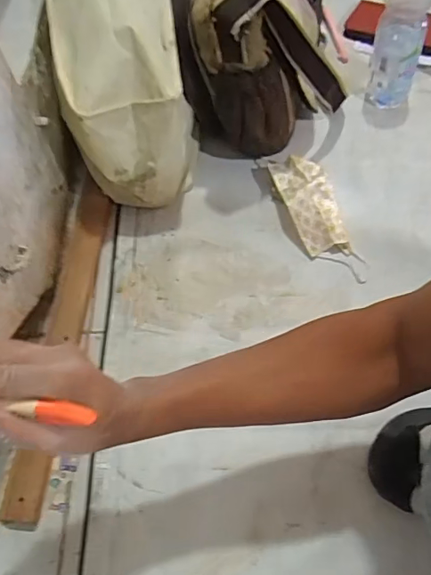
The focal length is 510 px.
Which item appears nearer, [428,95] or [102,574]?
[102,574]

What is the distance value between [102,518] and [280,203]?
19.06 inches

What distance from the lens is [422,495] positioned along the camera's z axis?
0.511 meters

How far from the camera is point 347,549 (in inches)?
20.47

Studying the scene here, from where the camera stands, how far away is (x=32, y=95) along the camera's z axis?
26.85 inches

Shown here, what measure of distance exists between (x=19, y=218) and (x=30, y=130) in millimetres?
123

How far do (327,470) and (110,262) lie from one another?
0.409m

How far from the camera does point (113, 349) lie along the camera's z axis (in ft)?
2.196

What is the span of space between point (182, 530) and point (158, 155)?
456 millimetres

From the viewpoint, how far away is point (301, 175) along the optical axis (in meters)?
0.729

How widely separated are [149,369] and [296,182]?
0.329m

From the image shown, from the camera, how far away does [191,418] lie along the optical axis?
0.417 meters

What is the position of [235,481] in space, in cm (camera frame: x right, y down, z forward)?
(2.3, 22.5, 56.9)

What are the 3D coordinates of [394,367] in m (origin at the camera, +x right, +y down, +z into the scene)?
(0.142, 0.064, 0.397)

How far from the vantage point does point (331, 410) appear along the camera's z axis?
41.4cm

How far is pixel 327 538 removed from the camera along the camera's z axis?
529 millimetres

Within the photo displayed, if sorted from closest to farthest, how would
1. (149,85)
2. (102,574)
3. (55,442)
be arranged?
1. (55,442)
2. (102,574)
3. (149,85)

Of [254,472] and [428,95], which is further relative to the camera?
[428,95]

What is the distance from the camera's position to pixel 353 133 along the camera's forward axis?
2.600 ft

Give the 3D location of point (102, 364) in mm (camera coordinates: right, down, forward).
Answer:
(-147, 102, 664)

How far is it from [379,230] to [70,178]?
459 mm

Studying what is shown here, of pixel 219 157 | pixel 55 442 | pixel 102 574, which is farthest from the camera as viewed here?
pixel 219 157

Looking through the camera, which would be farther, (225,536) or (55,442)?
(225,536)
